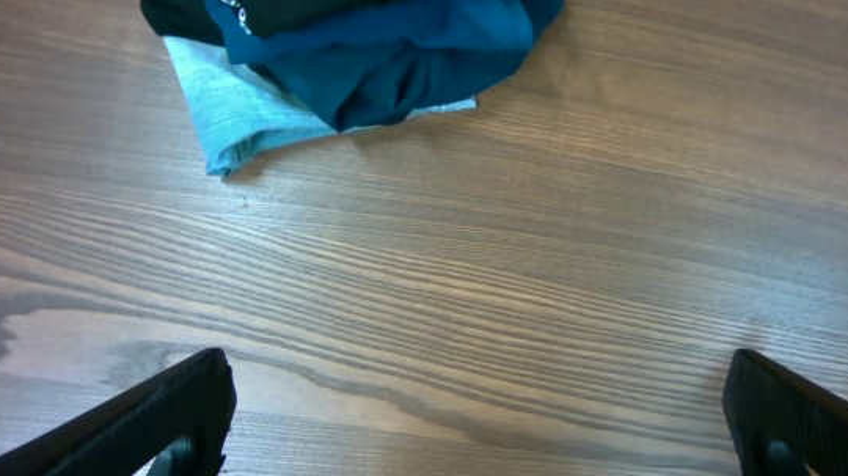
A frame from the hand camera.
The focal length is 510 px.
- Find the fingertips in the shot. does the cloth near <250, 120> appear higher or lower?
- higher
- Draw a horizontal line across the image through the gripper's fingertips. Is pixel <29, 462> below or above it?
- below
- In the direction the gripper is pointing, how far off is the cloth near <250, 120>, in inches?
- 12.2 inches
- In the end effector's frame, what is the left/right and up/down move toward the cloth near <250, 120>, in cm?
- 18.2 centimetres to the left, 5.0 centimetres down
